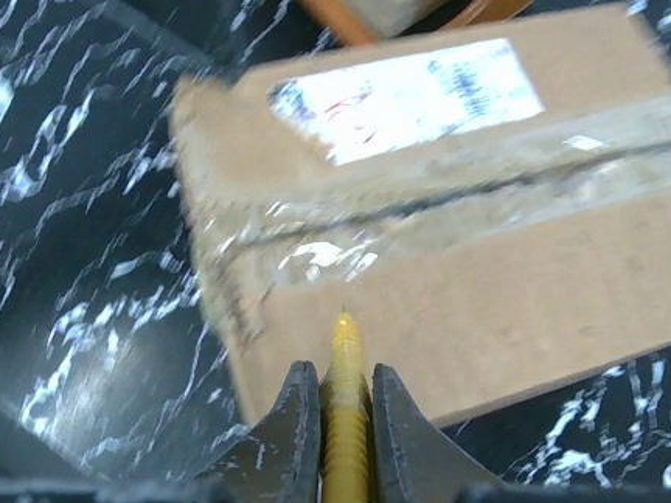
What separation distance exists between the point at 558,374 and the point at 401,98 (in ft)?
0.498

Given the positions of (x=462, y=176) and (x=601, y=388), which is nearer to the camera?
(x=462, y=176)

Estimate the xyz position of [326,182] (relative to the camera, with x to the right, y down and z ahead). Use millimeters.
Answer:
(-4, -32, 287)

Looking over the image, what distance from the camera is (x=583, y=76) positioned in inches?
12.53

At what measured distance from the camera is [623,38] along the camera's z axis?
332 millimetres

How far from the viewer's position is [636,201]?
11.50 inches

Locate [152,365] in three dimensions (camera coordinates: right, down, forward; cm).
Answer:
(-13.0, 8.2, 43.5)

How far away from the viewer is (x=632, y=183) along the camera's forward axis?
29.4 cm

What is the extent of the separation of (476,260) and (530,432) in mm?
227

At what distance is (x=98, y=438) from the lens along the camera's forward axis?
16.31 inches

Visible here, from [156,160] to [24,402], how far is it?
0.667 ft

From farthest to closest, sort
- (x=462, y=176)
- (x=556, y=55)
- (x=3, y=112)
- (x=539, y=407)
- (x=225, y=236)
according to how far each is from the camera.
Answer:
(x=3, y=112)
(x=539, y=407)
(x=556, y=55)
(x=462, y=176)
(x=225, y=236)

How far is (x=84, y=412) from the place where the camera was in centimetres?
42.0

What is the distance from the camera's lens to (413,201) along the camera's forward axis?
0.936 feet

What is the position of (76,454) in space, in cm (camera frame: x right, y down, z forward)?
(-17.7, 13.8, 41.0)

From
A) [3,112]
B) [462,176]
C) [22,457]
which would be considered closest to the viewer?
[462,176]

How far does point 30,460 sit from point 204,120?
0.274 metres

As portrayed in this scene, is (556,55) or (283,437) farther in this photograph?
(556,55)

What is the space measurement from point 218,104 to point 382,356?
0.480ft

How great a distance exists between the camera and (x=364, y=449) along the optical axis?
109mm

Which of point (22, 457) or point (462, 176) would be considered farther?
point (22, 457)

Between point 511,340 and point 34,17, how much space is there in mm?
477

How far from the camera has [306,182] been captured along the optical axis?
11.27 inches
